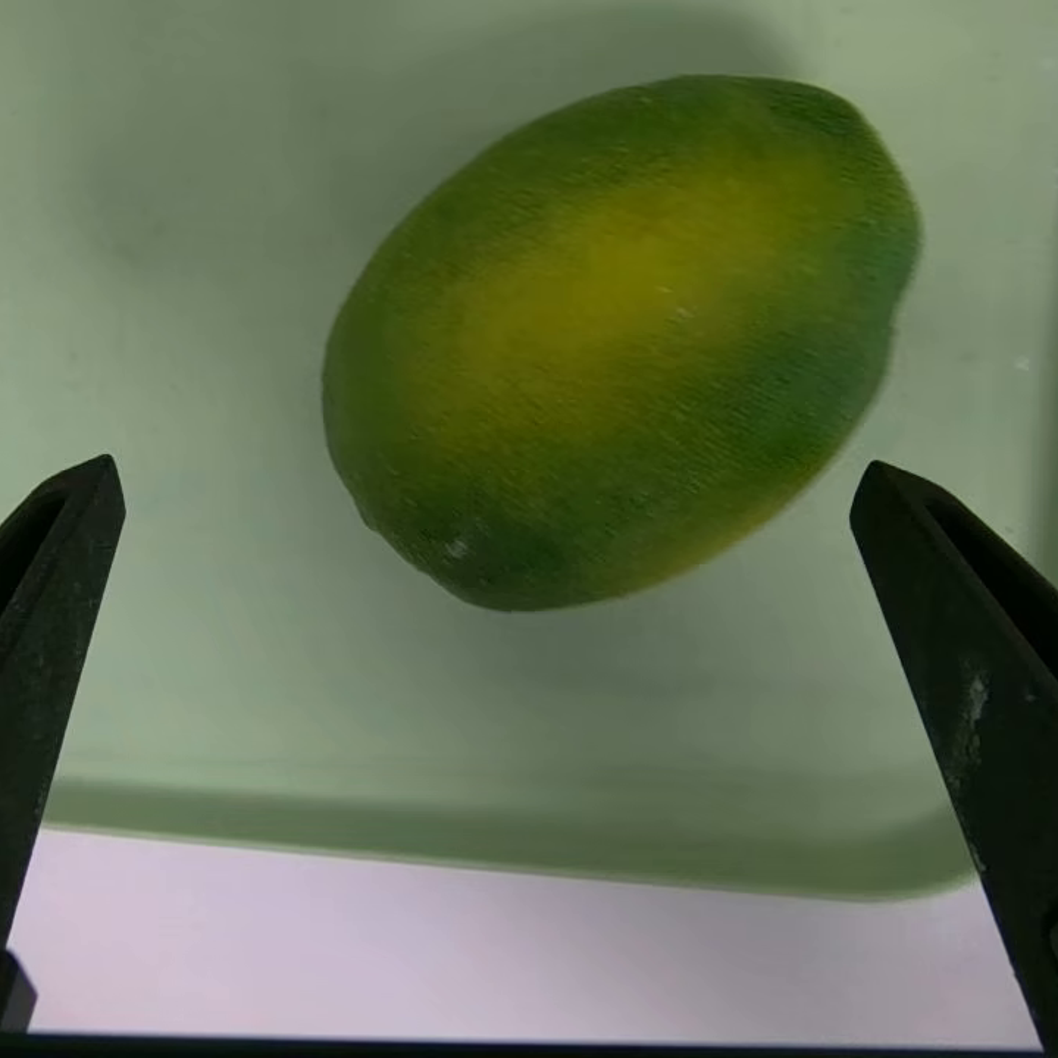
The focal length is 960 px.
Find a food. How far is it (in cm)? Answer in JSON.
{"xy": [606, 362], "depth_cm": 10.8}
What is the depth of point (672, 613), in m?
0.186
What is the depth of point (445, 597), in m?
0.199
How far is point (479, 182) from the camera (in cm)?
11.6
